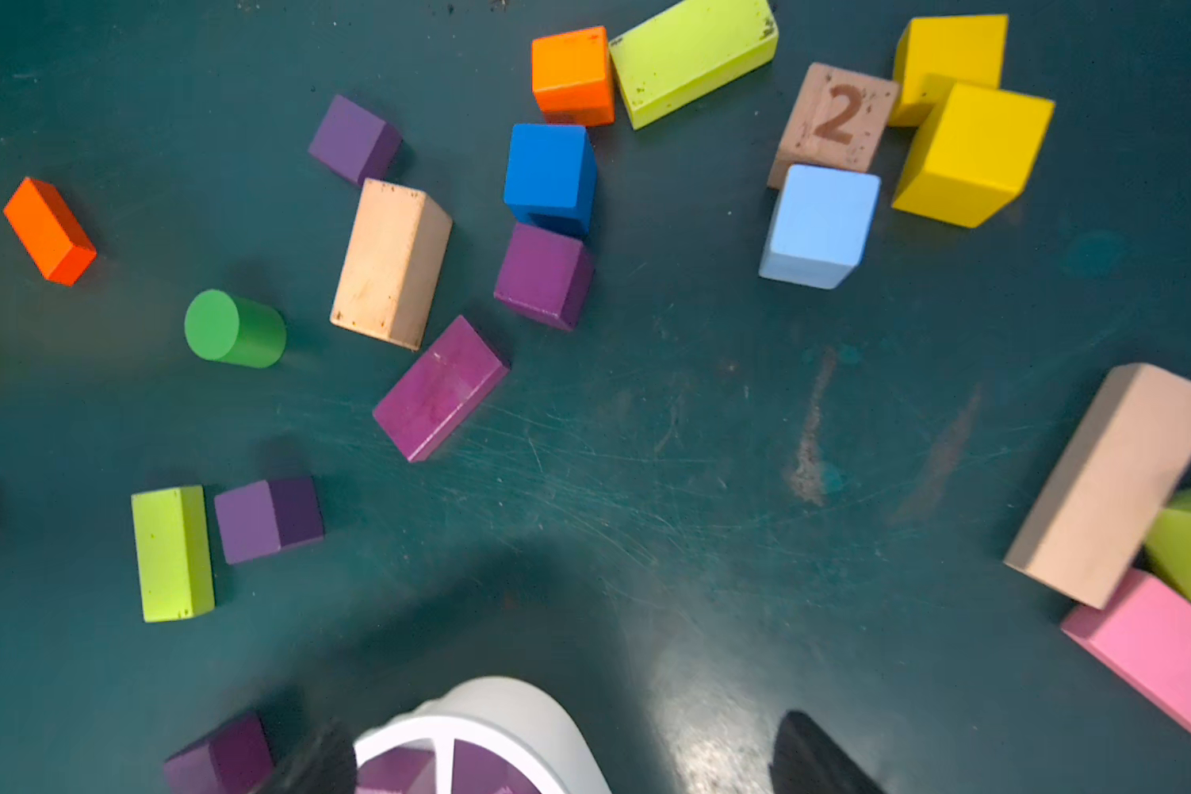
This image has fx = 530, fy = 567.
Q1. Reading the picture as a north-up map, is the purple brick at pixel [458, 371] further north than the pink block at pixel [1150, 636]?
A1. yes

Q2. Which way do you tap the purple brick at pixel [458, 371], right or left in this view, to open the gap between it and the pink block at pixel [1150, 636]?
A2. left

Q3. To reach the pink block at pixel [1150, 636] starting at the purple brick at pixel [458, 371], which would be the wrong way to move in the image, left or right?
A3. left

